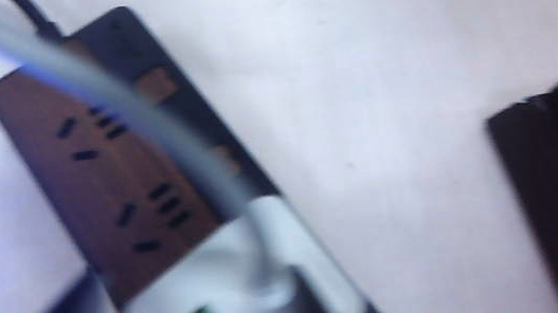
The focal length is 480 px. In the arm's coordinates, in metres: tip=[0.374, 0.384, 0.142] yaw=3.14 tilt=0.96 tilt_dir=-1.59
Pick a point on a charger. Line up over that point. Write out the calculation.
Charger: pixel (245, 284)
Spot straight below the gripper: (208, 286)
Offset right in the image ≈ 0.012 m
Offset up in the image ≈ 0.001 m
Image right, in the arm's axes = (cos(yaw), sin(yaw)) = (cos(3.14), sin(3.14)) = (-1.000, 0.002)
Image up, in the arm's axes = (-sin(yaw), cos(yaw)) = (-0.002, -1.000)
Move = offset right × image right + offset up × image up = 0.012 × (-1.000, 0.002) + 0.001 × (-0.002, -1.000) = (-0.012, -0.001) m
New position = tip + move = (0.374, 0.384) + (-0.012, -0.001) = (0.362, 0.383) m
Distance to move = √((-0.012)² + (-0.001)²) = 0.012 m
Already lined up (within 0.02 m)? 0.012 < 0.02, so yes
